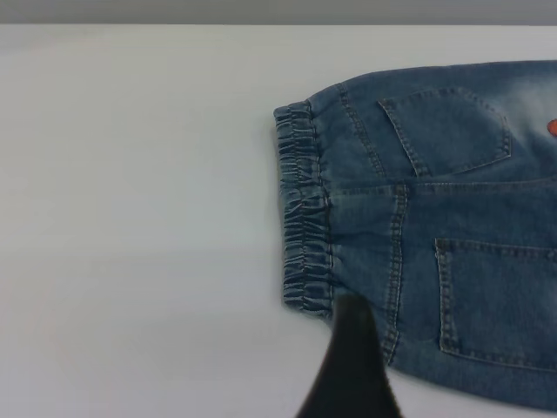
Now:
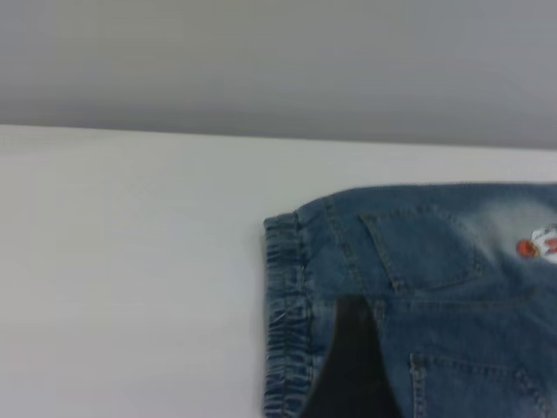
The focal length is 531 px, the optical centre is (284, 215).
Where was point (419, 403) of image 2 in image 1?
[445, 286]
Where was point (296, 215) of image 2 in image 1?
[308, 103]
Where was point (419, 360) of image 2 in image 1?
[445, 245]
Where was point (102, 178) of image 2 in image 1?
[98, 74]
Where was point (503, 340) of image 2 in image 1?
[534, 220]
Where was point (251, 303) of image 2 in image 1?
[265, 196]
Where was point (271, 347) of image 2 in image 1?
[288, 238]
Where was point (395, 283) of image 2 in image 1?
[417, 169]
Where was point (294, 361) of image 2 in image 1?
[313, 251]
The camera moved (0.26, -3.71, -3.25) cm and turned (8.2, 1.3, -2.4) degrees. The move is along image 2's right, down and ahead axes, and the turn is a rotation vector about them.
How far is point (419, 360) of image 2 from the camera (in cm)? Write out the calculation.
In image 1: (445, 245)
Lens distortion: small
Without the rotation = (445, 245) rotated by (-8.2, -1.3, 2.4) degrees = (432, 329)
Shift in y = 329 - 360 = -31 px
Pixels from centre = 329 - 215 = 114 px
Depth = (focal length * move down - pixels from centre * move ahead) / shift = (531 * (-3.71) - 114 * (-3.25)) / (-31) = (-1970.01 - (-370.5)) / (-31) = -1599.51 / (-31) = 51.6 cm
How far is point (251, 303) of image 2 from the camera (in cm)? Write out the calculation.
In image 1: (265, 196)
Lens distortion: small
Without the rotation = (265, 196) rotated by (-8.2, -1.3, 2.4) degrees = (252, 271)
Shift in y = 271 - 303 = -32 px
Pixels from centre = 271 - 215 = 56 px
Depth = (focal length * move down - pixels from centre * move ahead) / shift = (531 * (-3.71) - 56 * (-3.25)) / (-32) = (-1970.01 - (-182)) / (-32) = -1788.01 / (-32) = 55.9 cm
